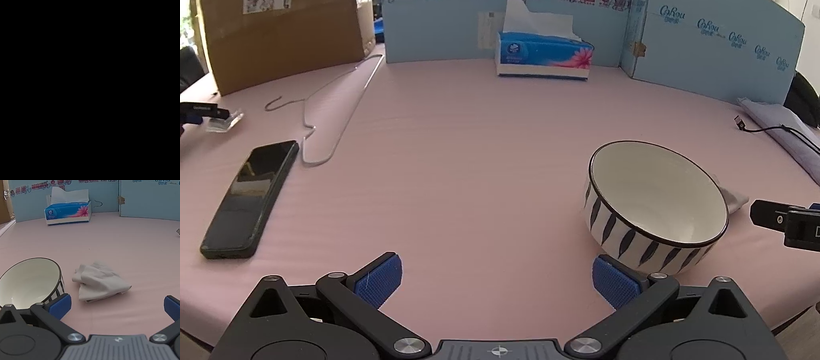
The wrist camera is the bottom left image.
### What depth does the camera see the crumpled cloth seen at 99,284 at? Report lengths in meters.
0.215

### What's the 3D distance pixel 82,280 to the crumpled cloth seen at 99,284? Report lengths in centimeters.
2.8

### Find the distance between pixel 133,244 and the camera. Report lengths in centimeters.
34.0

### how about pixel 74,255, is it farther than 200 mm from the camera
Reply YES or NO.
YES.

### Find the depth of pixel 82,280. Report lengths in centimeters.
22.5

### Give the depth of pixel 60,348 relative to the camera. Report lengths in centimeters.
5.2

